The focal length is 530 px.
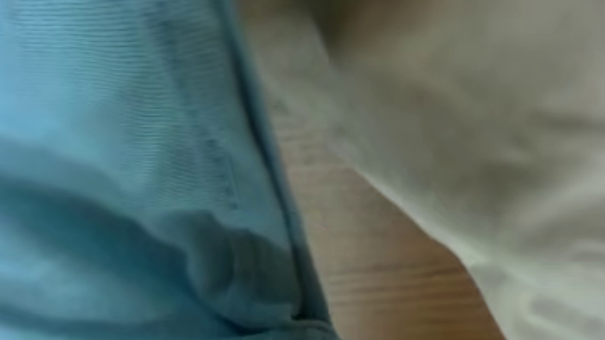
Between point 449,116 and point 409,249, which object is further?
point 409,249

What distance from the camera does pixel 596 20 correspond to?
11.0 cm

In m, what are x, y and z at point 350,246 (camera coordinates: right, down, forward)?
(0.019, 0.029, 0.199)

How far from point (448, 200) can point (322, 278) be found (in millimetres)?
90

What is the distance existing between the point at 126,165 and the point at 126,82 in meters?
0.026

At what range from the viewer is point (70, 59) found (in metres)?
0.133

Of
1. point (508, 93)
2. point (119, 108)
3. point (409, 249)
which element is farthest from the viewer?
point (409, 249)

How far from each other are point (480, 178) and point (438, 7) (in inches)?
1.71

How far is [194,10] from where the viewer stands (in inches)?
4.95

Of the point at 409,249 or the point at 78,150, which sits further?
the point at 409,249

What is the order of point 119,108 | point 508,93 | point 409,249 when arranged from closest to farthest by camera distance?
point 508,93 < point 119,108 < point 409,249

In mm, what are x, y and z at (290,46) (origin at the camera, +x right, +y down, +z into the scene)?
(-3, -31, 134)

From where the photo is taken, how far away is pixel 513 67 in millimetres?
115

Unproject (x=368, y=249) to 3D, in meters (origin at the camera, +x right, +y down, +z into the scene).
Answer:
(0.025, 0.030, 0.200)

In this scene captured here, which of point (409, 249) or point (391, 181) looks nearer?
point (391, 181)

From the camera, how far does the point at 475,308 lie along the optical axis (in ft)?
0.734

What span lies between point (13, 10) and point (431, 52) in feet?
0.322

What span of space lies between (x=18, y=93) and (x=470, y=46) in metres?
0.115

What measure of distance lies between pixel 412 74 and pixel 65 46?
0.084 meters

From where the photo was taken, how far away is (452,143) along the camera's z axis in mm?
129

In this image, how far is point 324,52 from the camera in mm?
131

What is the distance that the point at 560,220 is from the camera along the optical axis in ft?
0.432

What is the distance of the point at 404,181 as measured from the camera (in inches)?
5.57
